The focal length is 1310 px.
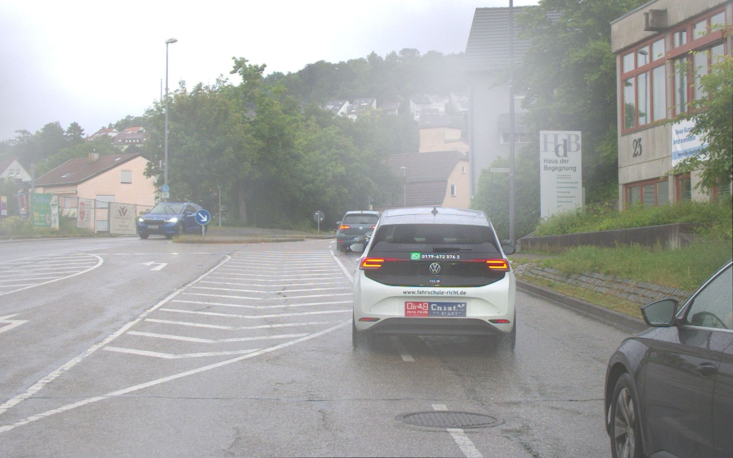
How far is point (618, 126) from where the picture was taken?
43463 millimetres

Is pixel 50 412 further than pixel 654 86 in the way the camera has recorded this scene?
No

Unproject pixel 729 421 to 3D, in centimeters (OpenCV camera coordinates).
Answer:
(153, 82, 548)

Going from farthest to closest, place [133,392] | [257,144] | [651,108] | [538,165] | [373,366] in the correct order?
1. [257,144]
2. [538,165]
3. [651,108]
4. [373,366]
5. [133,392]

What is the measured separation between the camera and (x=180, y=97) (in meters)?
70.3

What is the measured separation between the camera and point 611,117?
43551mm

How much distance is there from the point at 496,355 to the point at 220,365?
2907mm

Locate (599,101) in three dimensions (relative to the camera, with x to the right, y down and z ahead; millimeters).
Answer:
(7585, -3947, 42214)

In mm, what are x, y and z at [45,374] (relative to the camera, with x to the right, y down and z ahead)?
(-2899, 1353, 11892)

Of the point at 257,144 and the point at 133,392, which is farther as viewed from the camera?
the point at 257,144

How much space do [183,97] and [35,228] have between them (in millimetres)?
15068

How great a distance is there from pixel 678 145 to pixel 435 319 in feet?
79.5

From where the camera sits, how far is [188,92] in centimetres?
7153

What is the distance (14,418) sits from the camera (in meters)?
9.55

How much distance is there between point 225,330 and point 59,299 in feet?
21.0

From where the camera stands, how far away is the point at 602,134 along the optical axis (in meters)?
44.1

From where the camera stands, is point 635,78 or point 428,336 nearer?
point 428,336

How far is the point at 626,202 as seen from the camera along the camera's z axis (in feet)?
130

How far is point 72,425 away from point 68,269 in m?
21.4

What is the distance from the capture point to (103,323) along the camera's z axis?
55.5ft

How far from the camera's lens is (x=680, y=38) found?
117 ft

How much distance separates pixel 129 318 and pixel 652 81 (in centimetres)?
2416

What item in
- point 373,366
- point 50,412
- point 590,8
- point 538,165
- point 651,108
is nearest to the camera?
point 50,412
